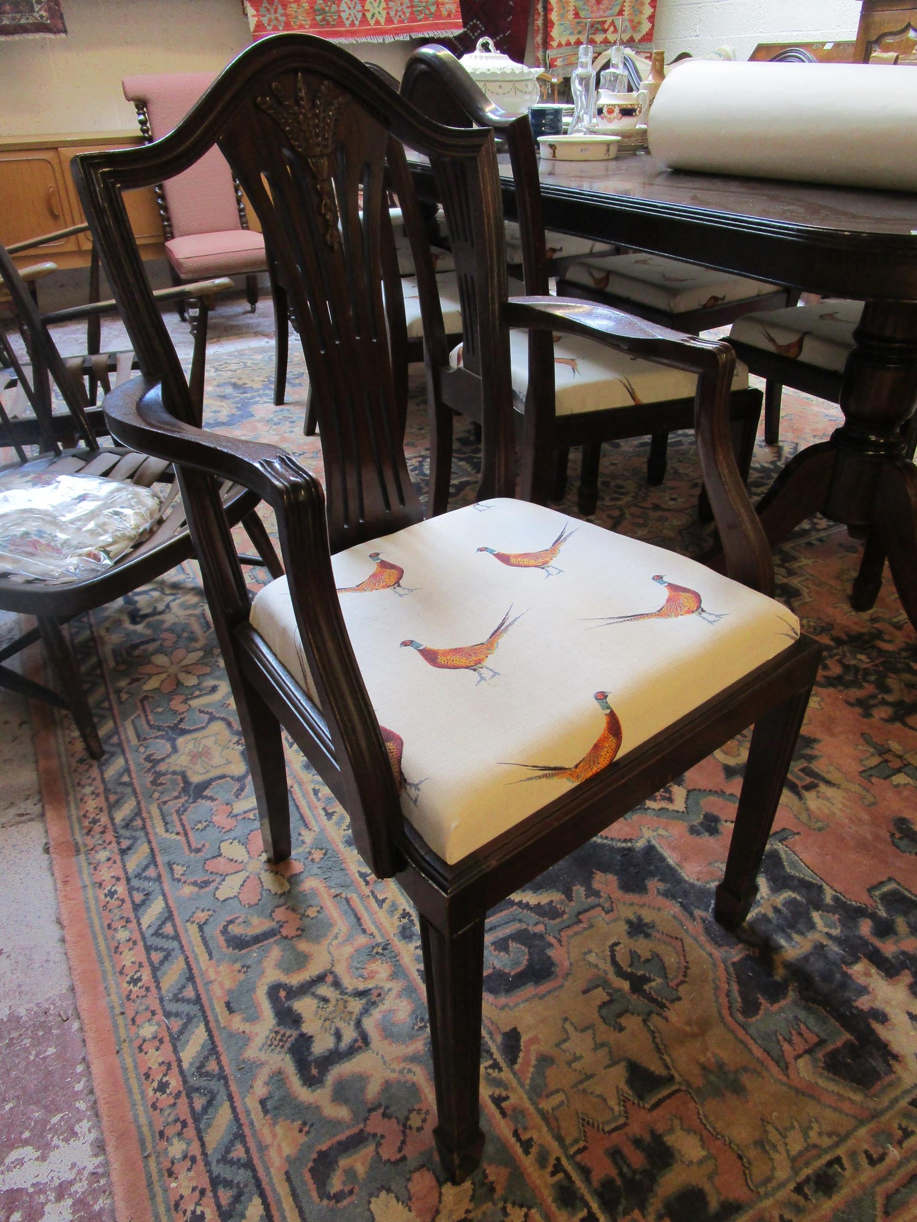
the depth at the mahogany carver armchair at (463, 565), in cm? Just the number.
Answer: 86.3
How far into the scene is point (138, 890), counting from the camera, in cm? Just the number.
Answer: 98.7
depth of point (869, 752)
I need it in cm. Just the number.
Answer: 110.6
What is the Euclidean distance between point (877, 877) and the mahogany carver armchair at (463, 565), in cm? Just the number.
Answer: 52.7
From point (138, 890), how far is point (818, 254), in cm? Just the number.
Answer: 92.4
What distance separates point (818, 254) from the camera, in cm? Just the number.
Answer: 96.8
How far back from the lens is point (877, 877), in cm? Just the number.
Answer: 97.9
